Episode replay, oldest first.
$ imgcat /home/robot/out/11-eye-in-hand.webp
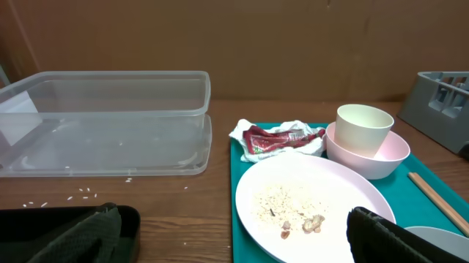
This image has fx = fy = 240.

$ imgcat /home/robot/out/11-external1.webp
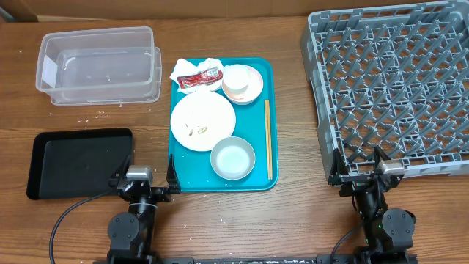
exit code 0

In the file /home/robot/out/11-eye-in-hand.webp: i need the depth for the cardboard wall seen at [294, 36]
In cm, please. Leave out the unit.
53.9
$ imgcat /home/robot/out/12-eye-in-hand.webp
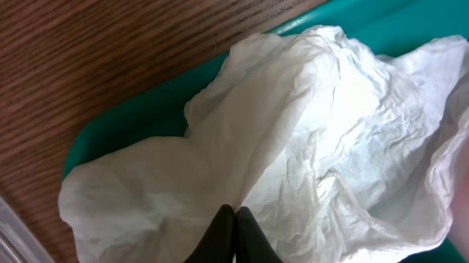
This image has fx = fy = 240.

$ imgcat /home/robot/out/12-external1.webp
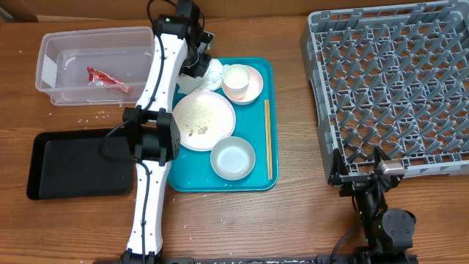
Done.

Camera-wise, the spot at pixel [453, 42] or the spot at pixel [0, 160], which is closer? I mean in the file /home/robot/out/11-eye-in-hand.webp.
spot at pixel [0, 160]
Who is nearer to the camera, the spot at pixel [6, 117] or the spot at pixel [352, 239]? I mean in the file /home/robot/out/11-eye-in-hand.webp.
spot at pixel [352, 239]
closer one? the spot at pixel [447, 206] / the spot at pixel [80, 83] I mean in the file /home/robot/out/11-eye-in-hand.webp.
spot at pixel [447, 206]
